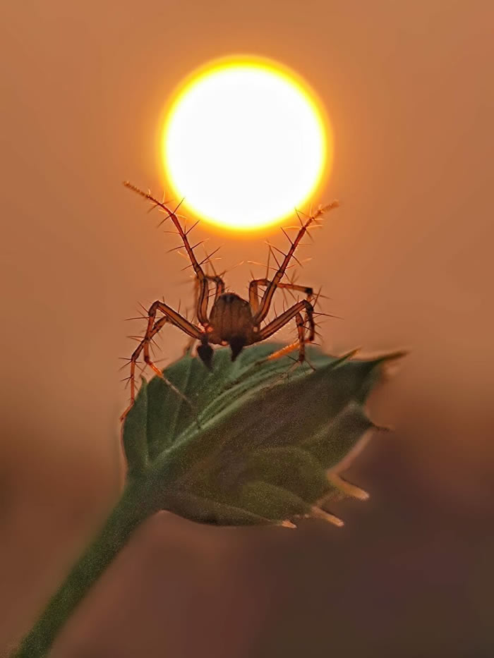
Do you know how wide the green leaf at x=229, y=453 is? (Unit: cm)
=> around 1.2 centimeters
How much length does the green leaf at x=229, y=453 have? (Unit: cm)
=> around 3.1 centimeters
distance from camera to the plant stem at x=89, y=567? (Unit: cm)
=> around 5.5 centimeters
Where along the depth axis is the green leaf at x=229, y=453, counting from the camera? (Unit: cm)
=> around 5.7 centimeters
